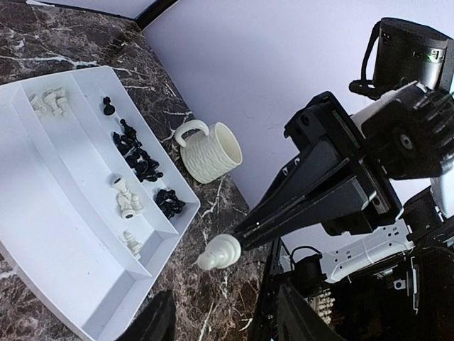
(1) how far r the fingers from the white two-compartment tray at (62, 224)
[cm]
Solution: 20.5 centimeters
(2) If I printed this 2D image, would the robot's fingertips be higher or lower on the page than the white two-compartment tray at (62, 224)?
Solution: lower
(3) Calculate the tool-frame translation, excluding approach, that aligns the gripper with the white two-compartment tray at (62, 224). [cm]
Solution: left by 16.8 centimeters, then down by 4.9 centimeters
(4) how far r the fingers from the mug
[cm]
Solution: 35.2 centimeters
